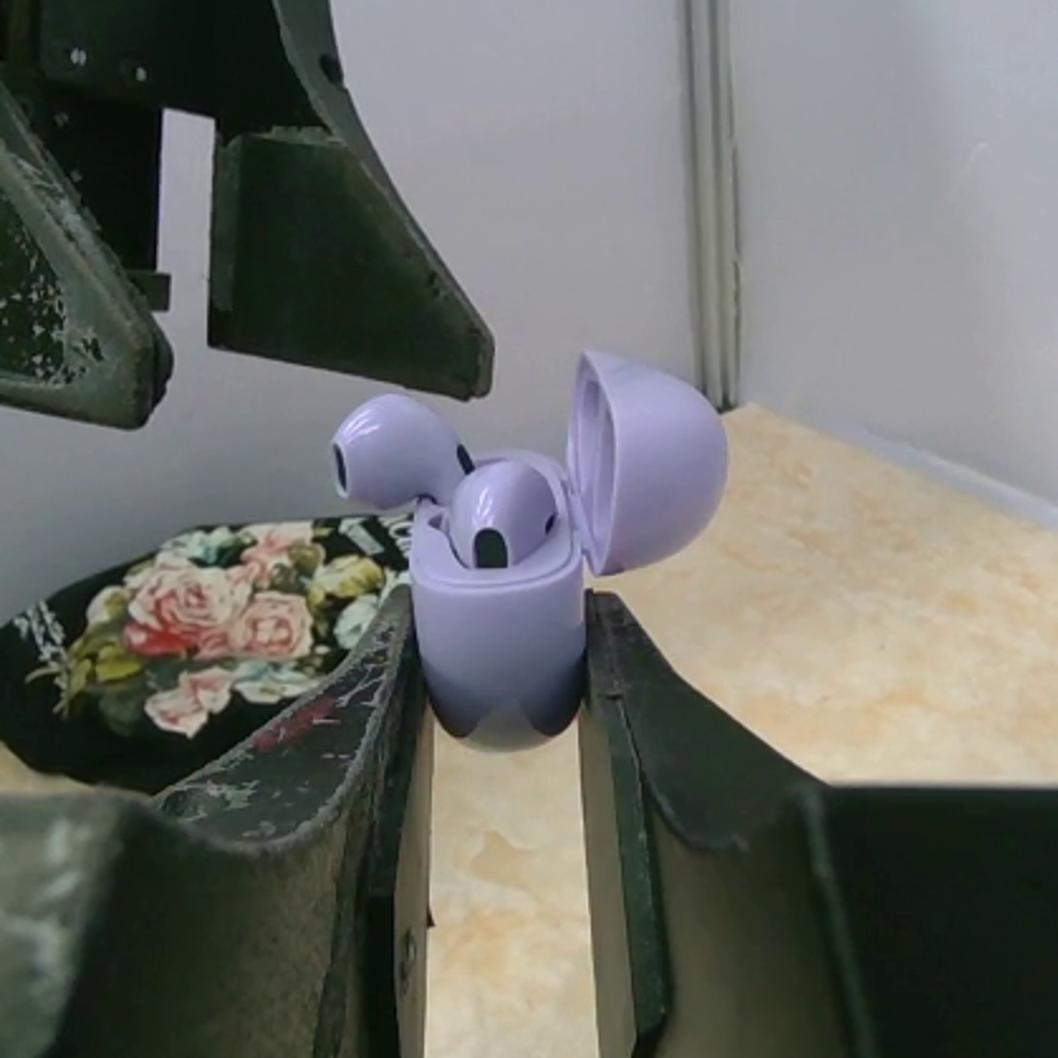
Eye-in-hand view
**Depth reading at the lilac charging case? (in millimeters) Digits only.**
110

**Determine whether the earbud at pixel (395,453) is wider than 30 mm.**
No

